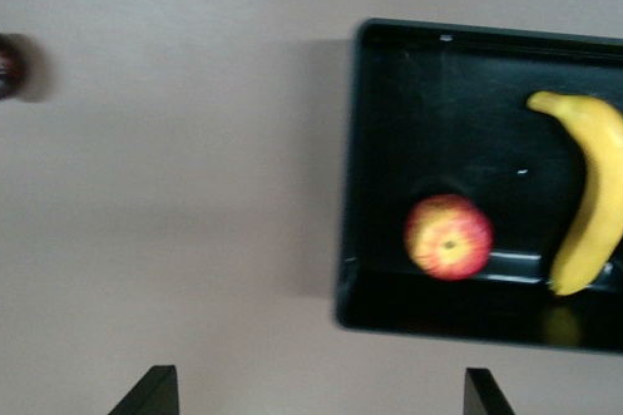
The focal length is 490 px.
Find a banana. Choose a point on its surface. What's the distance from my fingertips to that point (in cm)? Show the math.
Where the fingertips would meet: at (320, 393), depth ≈ 16.4 cm
Banana: at (602, 132), depth ≈ 39.9 cm
Forward = object depth - fingertip depth = 39.9 - 16.4 = 23.5 cm
Right of the fingertips ≈ 21.8 cm
Down from the fingertips ≈ -12.6 cm
Distance = √(forward² + right² + down²) = √(23.5² + 21.8² + (-12.6)²) = 34.4 cm
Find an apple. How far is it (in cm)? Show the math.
Pixel: (449, 235)
Edge pixels: (404, 237), (492, 237)
Apparent size = 492 - 404 = 88 px
Physical size ≈ 7.5 cm
Distance from the camera = focal length × physical size / apparent size = 490 × 7.5 / 88 = 41.8 cm
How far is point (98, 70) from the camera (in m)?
0.448
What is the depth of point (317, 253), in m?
0.495
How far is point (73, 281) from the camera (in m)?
0.521
